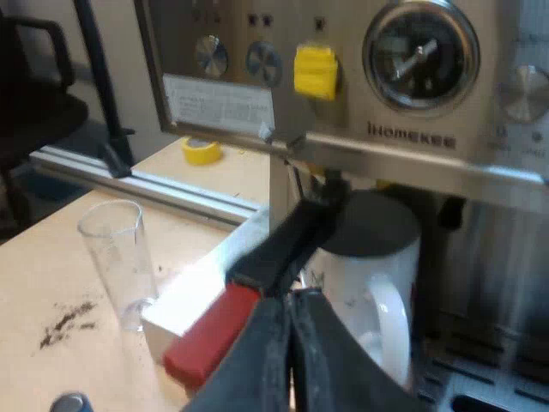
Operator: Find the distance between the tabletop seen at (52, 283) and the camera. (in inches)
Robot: 22.2 in
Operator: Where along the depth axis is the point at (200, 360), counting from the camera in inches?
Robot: 8.3 in
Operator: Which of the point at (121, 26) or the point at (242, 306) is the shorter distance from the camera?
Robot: the point at (242, 306)
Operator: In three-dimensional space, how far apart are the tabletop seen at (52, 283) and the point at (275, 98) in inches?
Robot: 16.2 in
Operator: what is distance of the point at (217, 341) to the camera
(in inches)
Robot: 8.5 in
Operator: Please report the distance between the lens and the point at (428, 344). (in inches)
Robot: 15.4 in
